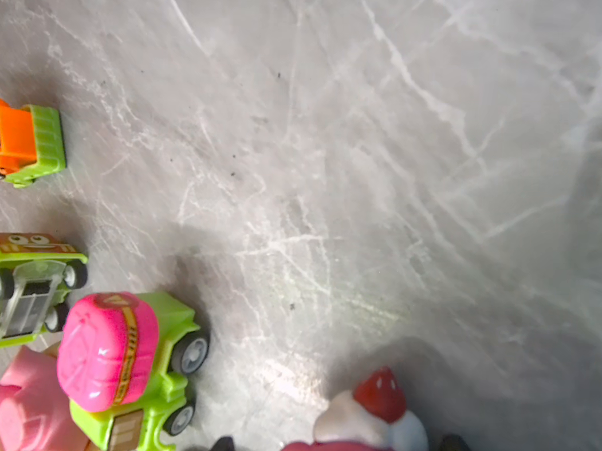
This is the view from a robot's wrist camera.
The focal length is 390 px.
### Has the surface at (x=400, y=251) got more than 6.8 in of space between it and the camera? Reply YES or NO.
NO

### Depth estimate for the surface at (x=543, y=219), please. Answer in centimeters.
approx. 8.1 cm

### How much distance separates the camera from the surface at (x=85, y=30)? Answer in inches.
approx. 6.4 in

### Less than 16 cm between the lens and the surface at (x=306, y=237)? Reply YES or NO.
YES

